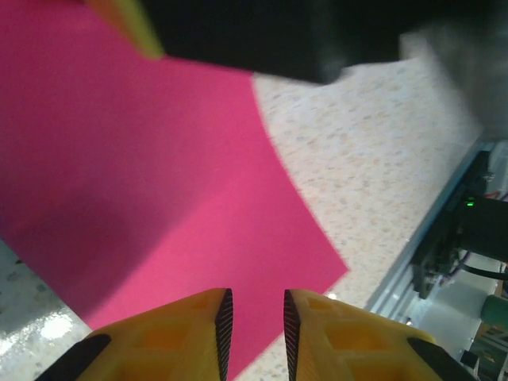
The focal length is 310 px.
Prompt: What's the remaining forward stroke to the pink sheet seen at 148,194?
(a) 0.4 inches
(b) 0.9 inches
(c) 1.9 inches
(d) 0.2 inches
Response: b

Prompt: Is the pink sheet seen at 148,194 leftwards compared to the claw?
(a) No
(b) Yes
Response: b

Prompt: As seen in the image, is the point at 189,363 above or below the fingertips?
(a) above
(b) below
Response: b

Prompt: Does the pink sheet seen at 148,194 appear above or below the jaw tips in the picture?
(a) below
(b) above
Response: b

